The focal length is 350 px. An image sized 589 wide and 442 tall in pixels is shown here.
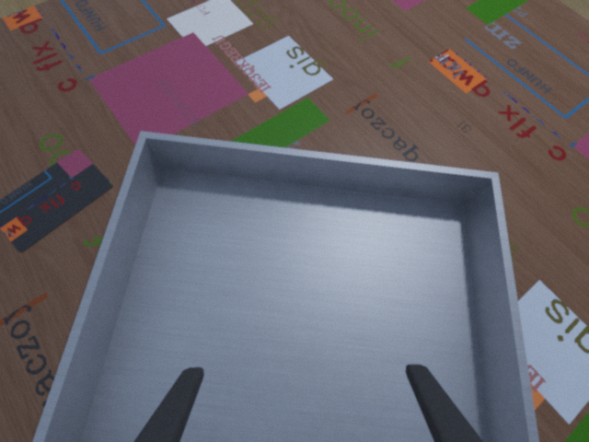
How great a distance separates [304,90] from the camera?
1.166ft

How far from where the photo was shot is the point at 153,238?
281 mm

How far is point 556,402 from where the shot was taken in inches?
9.87

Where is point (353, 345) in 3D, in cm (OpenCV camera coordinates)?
(4.4, 9.1, 25.6)

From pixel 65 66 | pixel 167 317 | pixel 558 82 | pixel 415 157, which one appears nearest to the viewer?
pixel 167 317

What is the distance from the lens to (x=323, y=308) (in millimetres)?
266

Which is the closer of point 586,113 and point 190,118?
point 190,118

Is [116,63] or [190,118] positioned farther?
[116,63]

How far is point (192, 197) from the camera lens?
0.298 meters

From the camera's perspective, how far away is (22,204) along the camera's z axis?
0.951 feet

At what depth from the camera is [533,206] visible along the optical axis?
31.5 centimetres

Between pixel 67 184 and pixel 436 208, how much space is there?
0.319m

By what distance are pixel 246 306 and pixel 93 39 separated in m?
0.328

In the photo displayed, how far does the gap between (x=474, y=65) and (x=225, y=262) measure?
339 millimetres

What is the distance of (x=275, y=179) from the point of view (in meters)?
0.304

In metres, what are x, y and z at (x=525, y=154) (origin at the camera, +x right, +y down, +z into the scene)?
(0.223, -0.064, 0.337)

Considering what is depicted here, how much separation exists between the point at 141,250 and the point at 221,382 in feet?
0.388
